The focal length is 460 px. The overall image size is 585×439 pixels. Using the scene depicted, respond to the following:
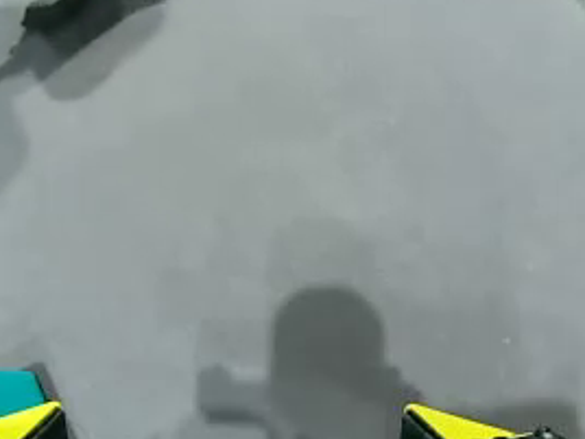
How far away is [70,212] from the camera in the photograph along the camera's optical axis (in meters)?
0.311

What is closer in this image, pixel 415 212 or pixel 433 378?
pixel 433 378

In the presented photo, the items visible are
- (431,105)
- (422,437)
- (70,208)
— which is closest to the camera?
(422,437)

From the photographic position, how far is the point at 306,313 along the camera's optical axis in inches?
11.61

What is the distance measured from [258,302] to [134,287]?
0.279 feet

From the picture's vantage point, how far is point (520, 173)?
329mm

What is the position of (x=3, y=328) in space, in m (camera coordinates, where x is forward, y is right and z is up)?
(0.284, -0.211, -0.078)

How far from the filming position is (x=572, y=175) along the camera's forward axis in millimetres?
330

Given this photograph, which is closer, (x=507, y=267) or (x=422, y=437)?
(x=422, y=437)

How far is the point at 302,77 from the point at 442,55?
12.2 centimetres

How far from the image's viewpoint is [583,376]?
0.283 metres

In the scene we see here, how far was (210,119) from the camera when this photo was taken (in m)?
0.336

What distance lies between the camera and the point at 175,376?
0.919 feet

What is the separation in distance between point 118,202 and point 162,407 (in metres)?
0.147

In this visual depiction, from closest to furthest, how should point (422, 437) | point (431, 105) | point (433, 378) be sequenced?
point (422, 437)
point (433, 378)
point (431, 105)

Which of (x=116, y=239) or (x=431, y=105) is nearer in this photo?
(x=116, y=239)

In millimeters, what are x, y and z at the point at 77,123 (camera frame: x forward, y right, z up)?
(334, -169, 79)

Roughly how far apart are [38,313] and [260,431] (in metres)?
0.176

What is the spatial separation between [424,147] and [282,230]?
12.3 cm

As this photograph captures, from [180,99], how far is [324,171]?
124 millimetres

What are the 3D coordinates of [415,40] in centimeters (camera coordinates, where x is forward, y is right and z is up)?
(36.2, 10.6, 15.2)

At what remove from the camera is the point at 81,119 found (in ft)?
1.098

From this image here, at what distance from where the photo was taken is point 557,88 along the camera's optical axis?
355 mm
